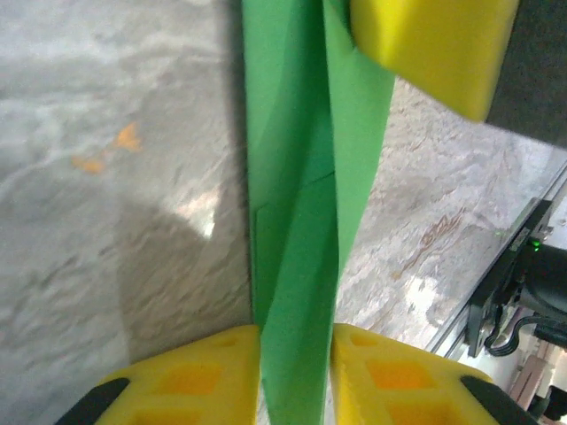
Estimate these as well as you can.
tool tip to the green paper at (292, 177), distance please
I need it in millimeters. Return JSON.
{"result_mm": 44}
